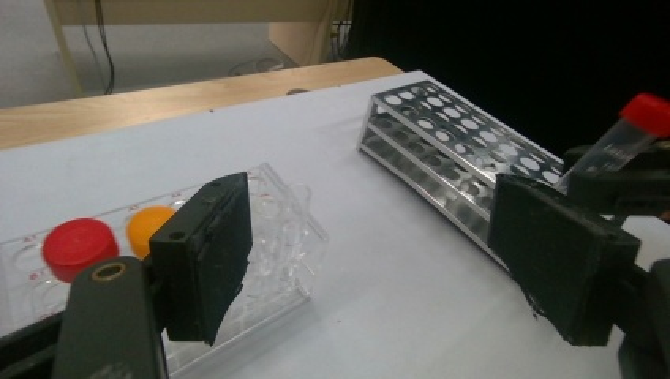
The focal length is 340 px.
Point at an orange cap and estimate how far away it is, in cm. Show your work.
Location: (149, 218)
Edges: (131, 248), (159, 206)
Size in pixels = √((159 − 131)² + (248 − 206)²) = 50 px
Actual size ≈ 1.9 cm
Depth = focal length × actual size / size in pixels = 340 × 1.9 / 50 = 12.9 cm
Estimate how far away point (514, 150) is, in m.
0.334
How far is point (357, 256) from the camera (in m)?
0.297
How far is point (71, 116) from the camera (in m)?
0.377
